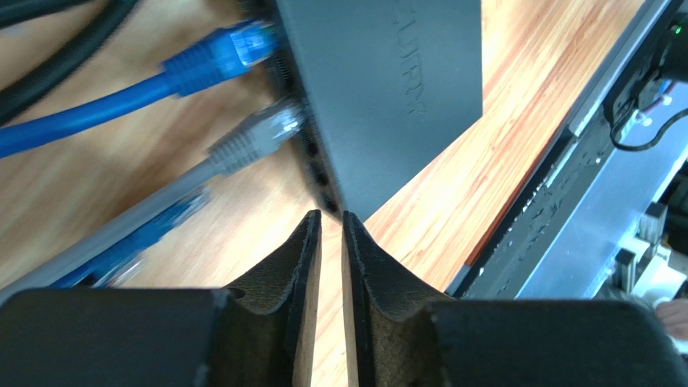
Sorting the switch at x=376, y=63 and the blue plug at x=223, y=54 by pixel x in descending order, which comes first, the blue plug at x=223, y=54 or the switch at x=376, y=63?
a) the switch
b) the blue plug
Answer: a
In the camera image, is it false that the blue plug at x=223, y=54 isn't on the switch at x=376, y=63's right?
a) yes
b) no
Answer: b
